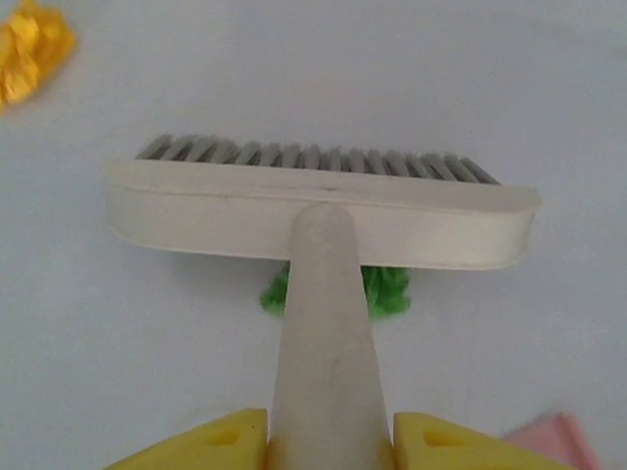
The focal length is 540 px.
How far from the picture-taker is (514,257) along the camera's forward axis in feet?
0.61

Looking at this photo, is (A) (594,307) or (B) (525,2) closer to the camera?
(A) (594,307)

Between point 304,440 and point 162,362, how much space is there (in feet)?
0.59

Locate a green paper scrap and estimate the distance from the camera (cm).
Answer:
(384,290), 24.0 cm

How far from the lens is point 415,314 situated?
0.856 ft

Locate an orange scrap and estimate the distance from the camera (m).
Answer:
(21, 51), 0.258 m

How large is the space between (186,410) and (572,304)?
7.65 inches

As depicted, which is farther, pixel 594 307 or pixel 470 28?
pixel 470 28

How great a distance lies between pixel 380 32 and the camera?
0.961 feet

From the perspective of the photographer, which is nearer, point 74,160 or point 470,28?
point 74,160

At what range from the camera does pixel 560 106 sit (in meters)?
0.29

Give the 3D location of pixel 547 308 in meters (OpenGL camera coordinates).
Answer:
(0.117, -0.037, -0.266)

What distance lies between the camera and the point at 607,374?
26.1 centimetres

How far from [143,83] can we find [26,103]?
58 millimetres

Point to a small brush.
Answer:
(319,210)

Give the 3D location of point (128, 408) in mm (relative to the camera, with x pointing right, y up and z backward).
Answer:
(-83, -78, -243)

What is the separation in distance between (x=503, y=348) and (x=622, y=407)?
65 mm

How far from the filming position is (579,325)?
265 millimetres

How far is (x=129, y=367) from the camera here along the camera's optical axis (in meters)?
0.25

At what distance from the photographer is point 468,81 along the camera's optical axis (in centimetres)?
29.0
